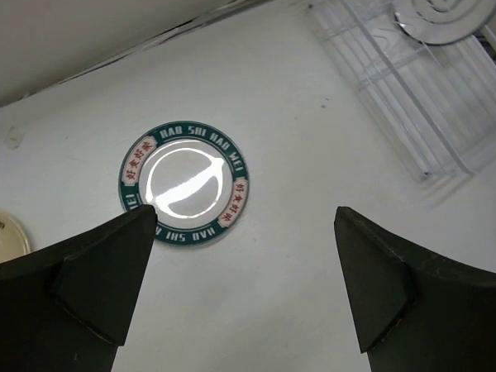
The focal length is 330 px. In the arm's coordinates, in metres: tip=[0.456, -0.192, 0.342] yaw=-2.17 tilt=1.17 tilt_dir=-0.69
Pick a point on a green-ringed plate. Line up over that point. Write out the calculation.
Green-ringed plate: pixel (183, 183)
Where the gripper would land: (205, 250)
Gap right in the picture: about -0.036 m
Gap up in the picture: about 0.094 m
Picture right, in the arm's axes = (cos(yaw), sin(yaw)) = (cos(-2.17), sin(-2.17)) = (-0.564, -0.826)
Picture up, in the arm's axes = (-sin(yaw), cos(yaw)) = (0.826, -0.564)
Move = gap right * picture right + gap up * picture up = -0.036 * (-0.564, -0.826) + 0.094 * (0.826, -0.564) = (0.098, -0.023) m
Goal = tip + move = (0.456, -0.192) + (0.098, -0.023) = (0.554, -0.215) m
Distance to move = sqrt(0.098^2 + (-0.023)^2) = 0.101 m
Already lined up (within 0.02 m)? 0.101 >= 0.02, so no
